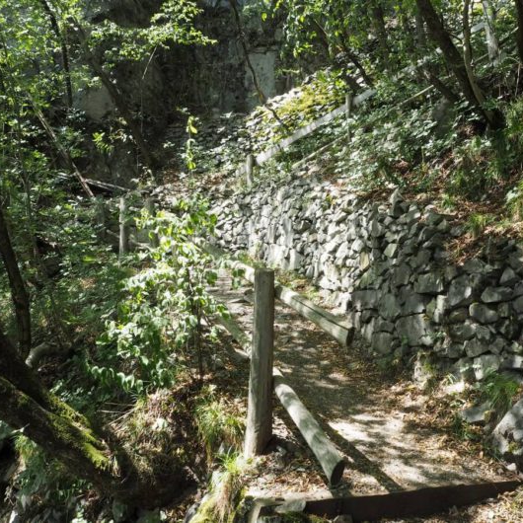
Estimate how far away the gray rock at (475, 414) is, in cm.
432.4
